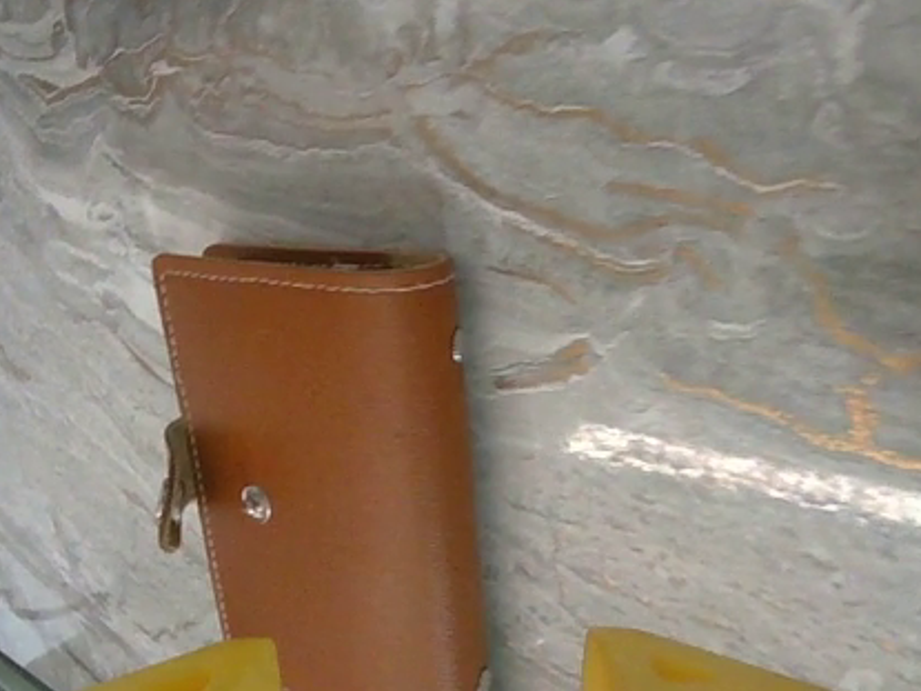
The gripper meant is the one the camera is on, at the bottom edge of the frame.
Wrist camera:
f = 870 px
Question: Current distance from fingertips to the holder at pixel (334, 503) (millimeters)?
Answer: about 82mm

